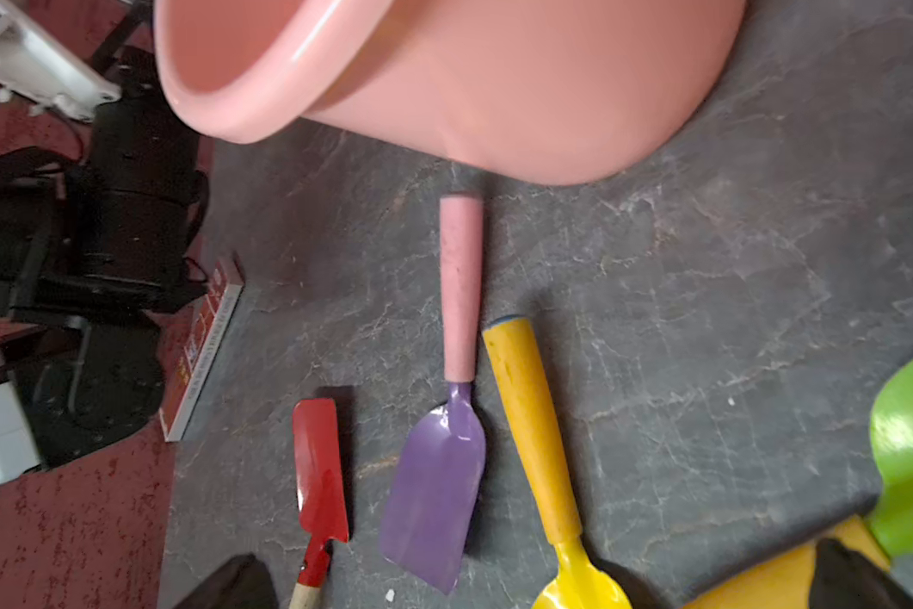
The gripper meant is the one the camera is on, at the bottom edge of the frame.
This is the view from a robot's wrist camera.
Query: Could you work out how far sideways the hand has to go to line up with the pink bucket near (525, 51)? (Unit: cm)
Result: 0.5cm left
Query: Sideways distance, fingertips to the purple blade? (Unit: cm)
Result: 5.9cm left
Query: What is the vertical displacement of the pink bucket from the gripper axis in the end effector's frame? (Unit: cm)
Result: 6.0cm up
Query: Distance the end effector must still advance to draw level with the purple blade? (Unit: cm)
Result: 19.3cm
